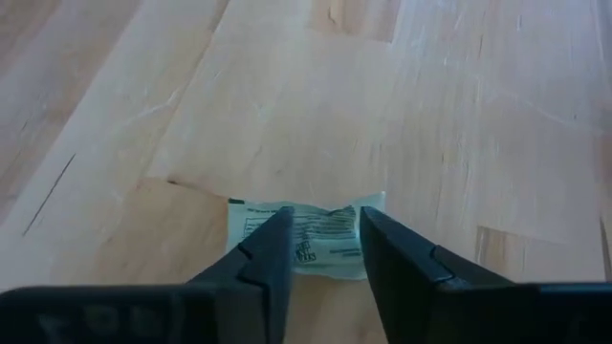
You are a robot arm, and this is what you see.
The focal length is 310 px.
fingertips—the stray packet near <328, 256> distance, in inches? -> roughly 0.4 in
